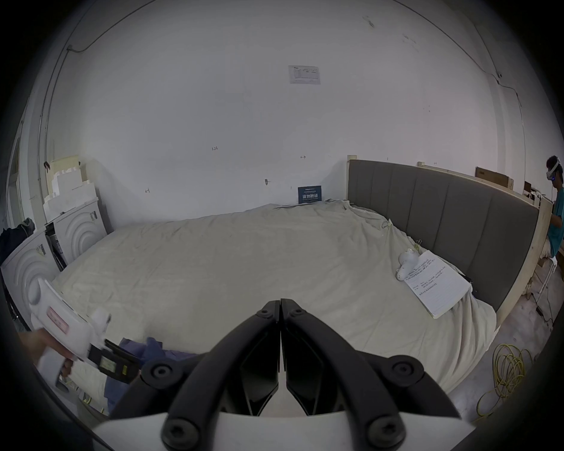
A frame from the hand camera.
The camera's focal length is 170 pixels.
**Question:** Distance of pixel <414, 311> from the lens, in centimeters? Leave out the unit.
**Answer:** 30.6

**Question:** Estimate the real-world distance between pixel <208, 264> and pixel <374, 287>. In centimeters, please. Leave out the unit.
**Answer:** 55.3

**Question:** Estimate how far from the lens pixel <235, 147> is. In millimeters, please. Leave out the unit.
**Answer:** 1073

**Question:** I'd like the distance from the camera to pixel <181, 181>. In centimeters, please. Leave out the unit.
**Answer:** 110.6

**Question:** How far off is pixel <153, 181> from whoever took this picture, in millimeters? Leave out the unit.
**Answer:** 1070

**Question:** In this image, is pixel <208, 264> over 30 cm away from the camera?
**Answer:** yes

